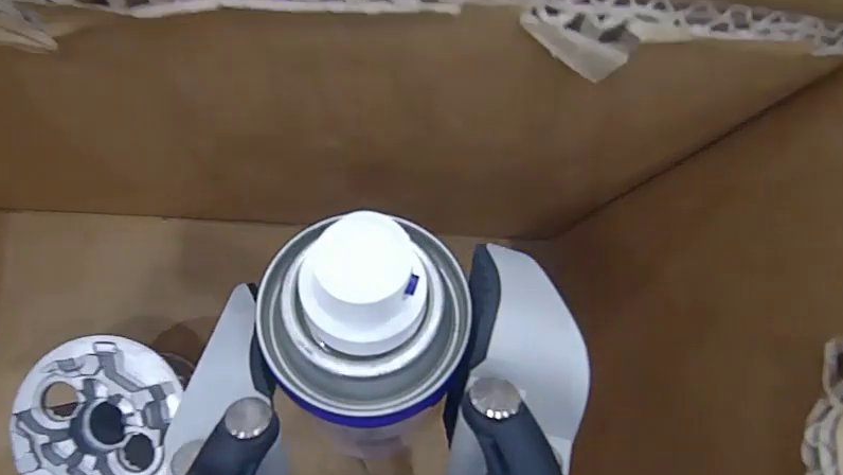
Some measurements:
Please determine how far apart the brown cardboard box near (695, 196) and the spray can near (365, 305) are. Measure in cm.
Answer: 10.0cm
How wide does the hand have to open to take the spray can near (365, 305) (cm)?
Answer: 4.2cm
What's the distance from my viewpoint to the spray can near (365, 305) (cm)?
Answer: 8.5cm
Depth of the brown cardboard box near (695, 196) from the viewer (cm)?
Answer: 13.2cm
